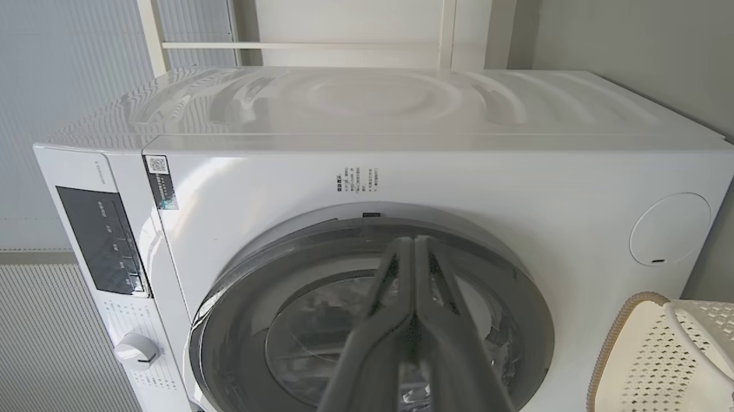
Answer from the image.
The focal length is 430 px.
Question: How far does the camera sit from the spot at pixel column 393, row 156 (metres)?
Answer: 0.42 m.

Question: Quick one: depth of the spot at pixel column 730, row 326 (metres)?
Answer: 0.36 m.

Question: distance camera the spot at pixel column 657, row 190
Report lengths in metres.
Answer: 0.43 m.

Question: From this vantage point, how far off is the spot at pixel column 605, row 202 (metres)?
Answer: 0.44 m.

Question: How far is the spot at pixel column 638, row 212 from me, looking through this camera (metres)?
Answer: 0.45 m.

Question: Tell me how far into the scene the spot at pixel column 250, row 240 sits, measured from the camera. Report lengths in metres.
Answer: 0.46 m.

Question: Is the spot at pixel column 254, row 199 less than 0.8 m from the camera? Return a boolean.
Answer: True

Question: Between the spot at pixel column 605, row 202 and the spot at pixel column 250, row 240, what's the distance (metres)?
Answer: 0.38 m.

